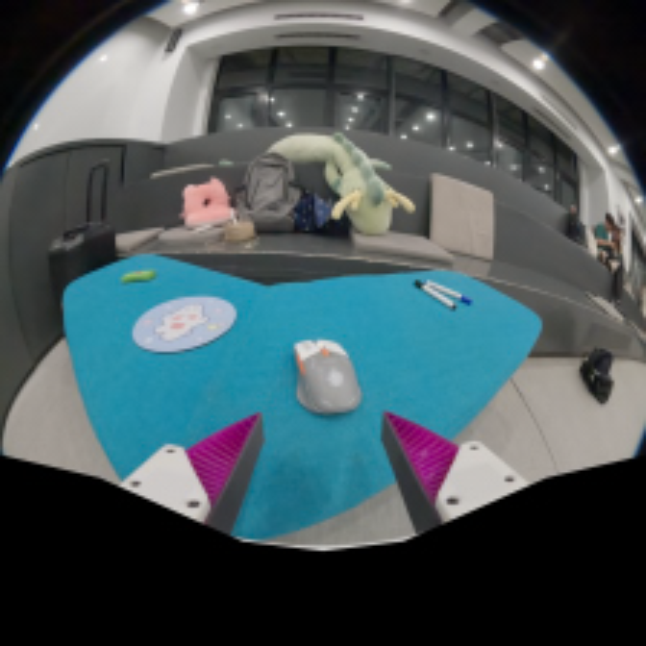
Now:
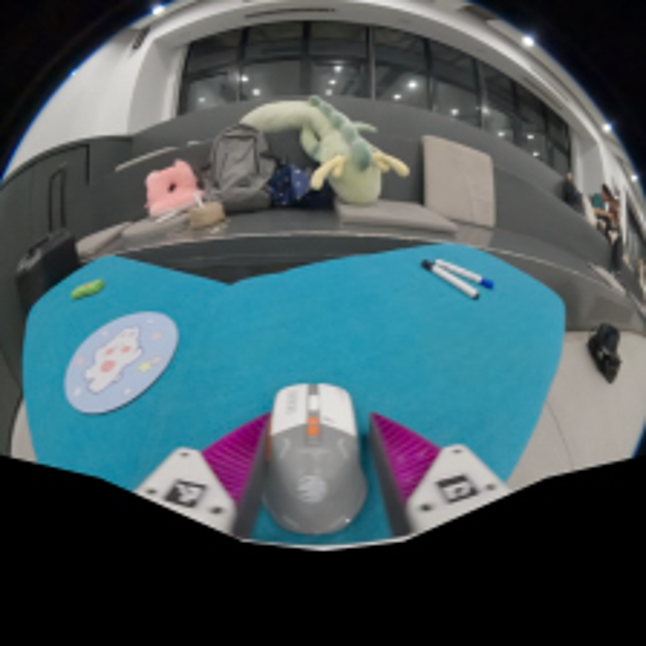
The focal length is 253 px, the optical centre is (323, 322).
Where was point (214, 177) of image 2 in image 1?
[247, 198]
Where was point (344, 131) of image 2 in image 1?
[363, 169]
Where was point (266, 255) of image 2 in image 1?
[292, 270]
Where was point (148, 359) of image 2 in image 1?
[214, 323]
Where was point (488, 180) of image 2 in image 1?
[489, 215]
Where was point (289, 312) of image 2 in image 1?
[316, 305]
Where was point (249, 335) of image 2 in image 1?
[289, 315]
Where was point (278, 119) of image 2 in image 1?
[305, 151]
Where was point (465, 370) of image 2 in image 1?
[434, 347]
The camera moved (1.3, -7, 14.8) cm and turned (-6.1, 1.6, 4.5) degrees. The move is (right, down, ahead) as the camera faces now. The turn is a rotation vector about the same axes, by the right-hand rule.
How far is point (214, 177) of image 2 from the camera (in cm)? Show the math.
Same point in image 1: (247, 198)
Lens distortion: too large to triangulate
Depth ≈ 90.9 cm
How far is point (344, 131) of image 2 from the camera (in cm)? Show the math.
Same point in image 1: (363, 169)
Lens distortion: too large to triangulate
Depth ≈ 79.4 cm
